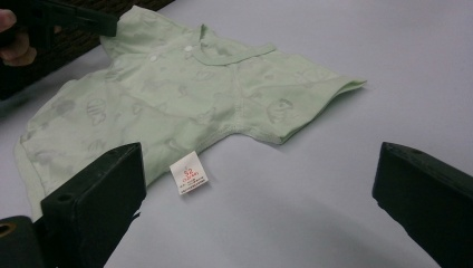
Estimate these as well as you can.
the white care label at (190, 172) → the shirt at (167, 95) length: 94 mm
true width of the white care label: 21 mm
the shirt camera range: 226 mm
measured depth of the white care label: 163 mm
